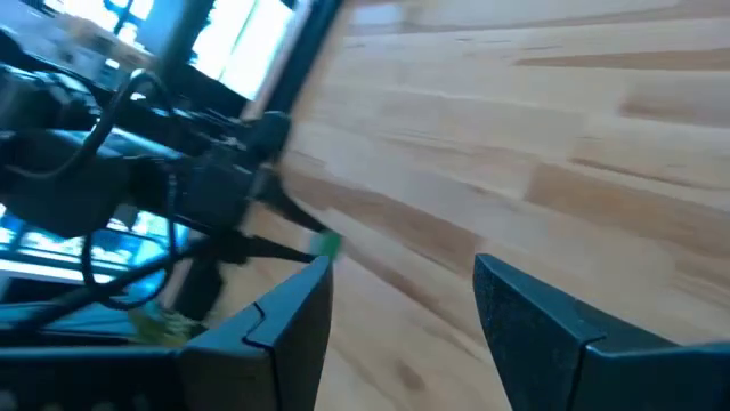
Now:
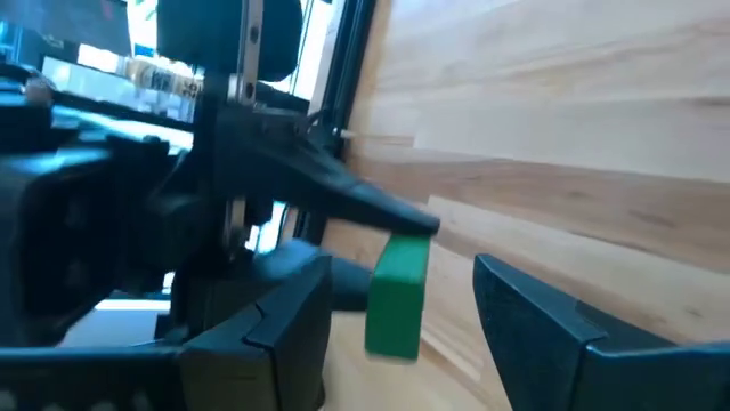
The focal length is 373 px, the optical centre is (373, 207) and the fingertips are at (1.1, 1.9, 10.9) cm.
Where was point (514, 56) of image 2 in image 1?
[401, 128]
